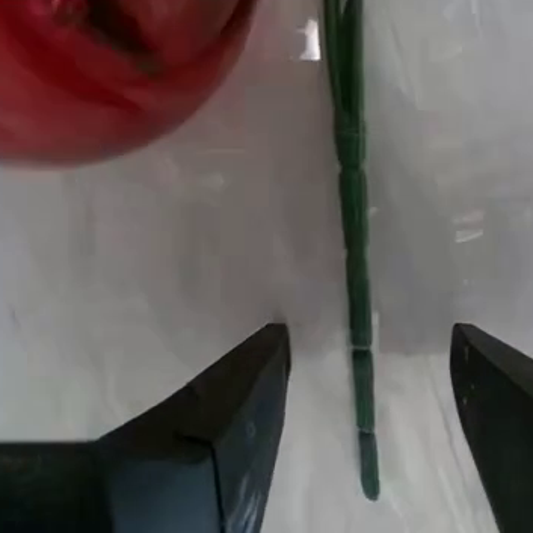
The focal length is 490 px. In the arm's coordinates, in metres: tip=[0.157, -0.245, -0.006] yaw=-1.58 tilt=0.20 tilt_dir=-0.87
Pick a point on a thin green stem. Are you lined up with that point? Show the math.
Thin green stem: pixel (354, 216)
Spot straight below the gripper: (367, 340)
Gap right in the picture ≈ -0.004 m
Gap up in the picture ≈ 0.028 m
Picture right, in the arm's axes = (cos(yaw), sin(yaw)) = (cos(-1.58), sin(-1.58)) = (-0.009, -1.000)
Picture up, in the arm's axes = (-sin(yaw), cos(yaw)) = (1.000, -0.009)
Move = gap right × picture right + gap up × picture up = -0.004 × (-0.009, -1.000) + 0.028 × (1.000, -0.009) = (0.028, 0.004) m
Goal = tip + move = (0.157, -0.245) + (0.028, 0.004) = (0.185, -0.241) m
Length of the move = √(0.028² + 0.004²) = 0.028 m
Lined up (within 0.02 m)? 0.028 ≥ 0.02, so no
